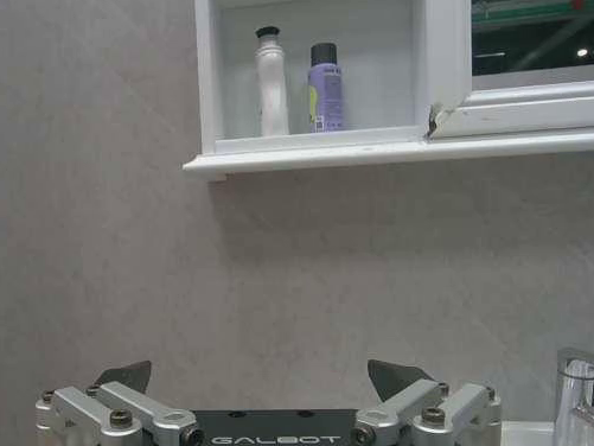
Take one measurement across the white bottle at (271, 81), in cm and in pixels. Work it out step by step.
Real size ≈ 13.5 cm
Opposite edges: (268, 26), (275, 134)
Size in the image = √((275 - 268)² + (134 - 26)²) = 108 px
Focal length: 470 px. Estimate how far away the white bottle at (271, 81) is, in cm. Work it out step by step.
Depth = focal length · real size / size in the image = 470 · 13.5 / 108 = 58.8 cm
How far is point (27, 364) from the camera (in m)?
0.752
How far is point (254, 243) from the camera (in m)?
0.674
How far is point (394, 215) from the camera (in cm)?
63.8
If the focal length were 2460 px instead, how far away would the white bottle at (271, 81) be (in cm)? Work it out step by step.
Depth = focal length · real size / size in the image = 2460 · 13.5 / 108 = 307.5 cm
